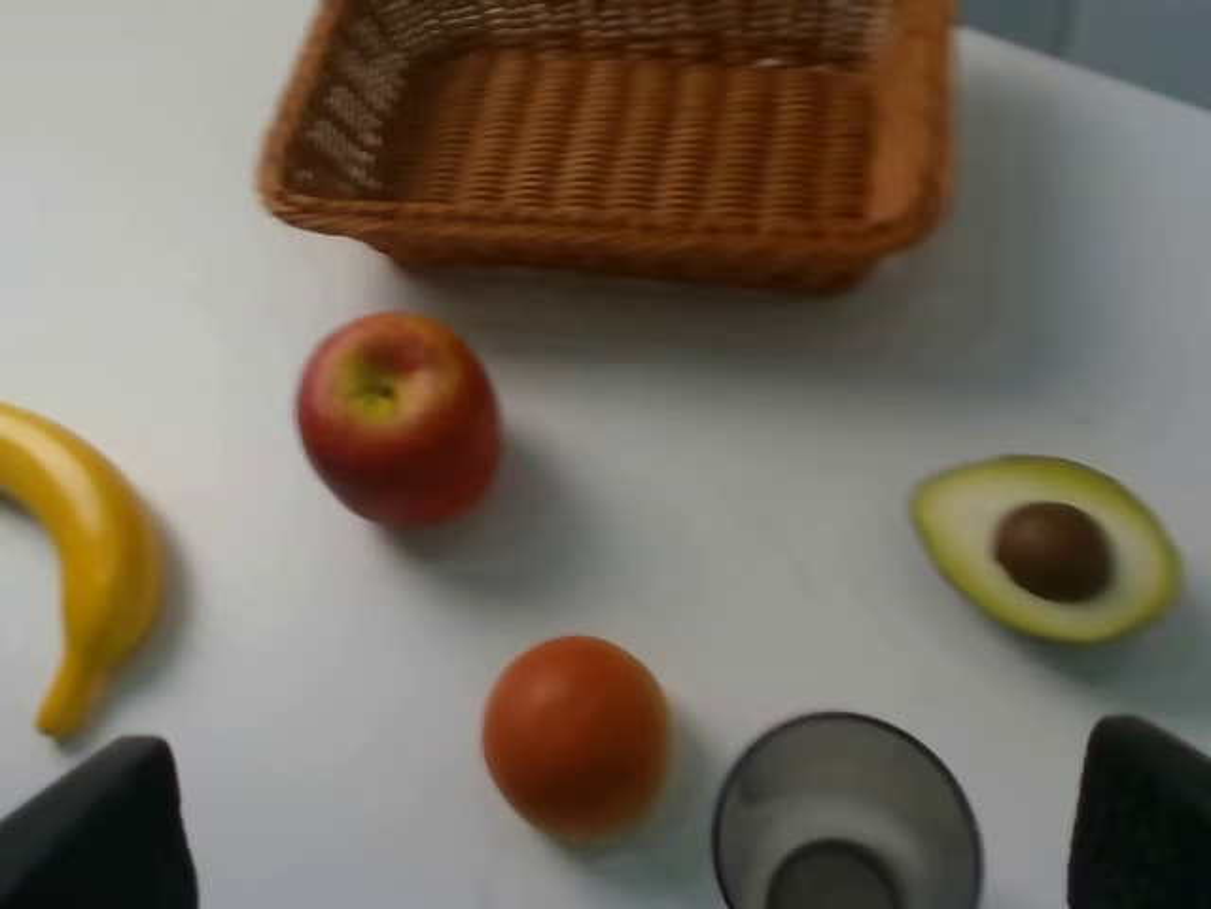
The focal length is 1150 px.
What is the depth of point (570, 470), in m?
0.479
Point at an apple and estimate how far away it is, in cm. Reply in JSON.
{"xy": [400, 419], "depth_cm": 40.5}
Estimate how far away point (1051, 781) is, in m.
0.397
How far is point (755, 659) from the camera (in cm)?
43.1
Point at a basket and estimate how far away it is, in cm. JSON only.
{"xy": [606, 133], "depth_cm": 55.2}
